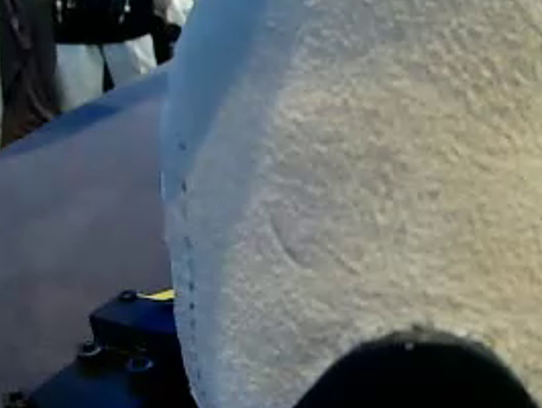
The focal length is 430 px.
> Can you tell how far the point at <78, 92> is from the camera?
Maybe 145.8cm.
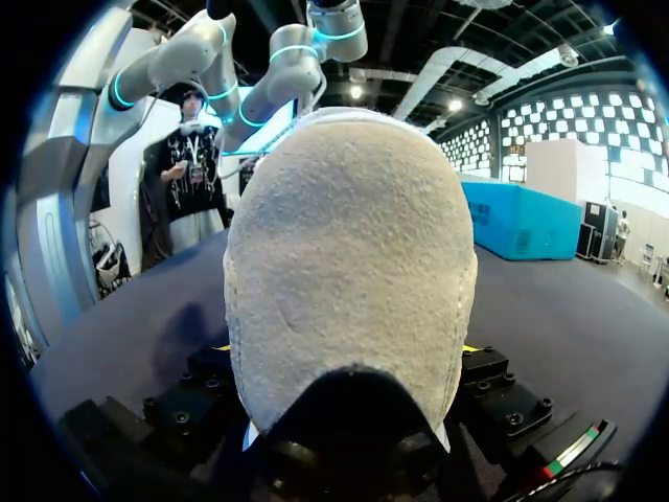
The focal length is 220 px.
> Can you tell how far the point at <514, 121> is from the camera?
Maybe 373.4cm.
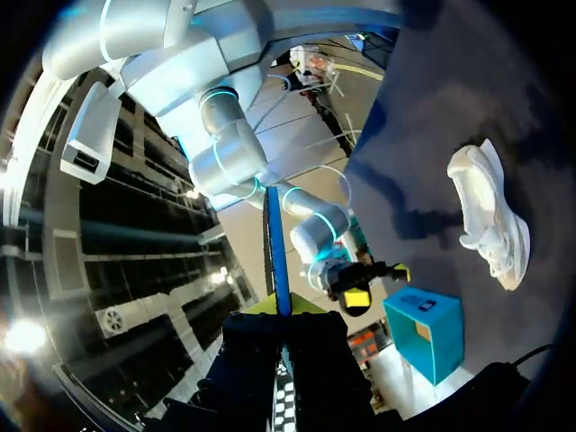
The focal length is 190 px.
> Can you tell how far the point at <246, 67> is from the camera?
Maybe 40.5cm.
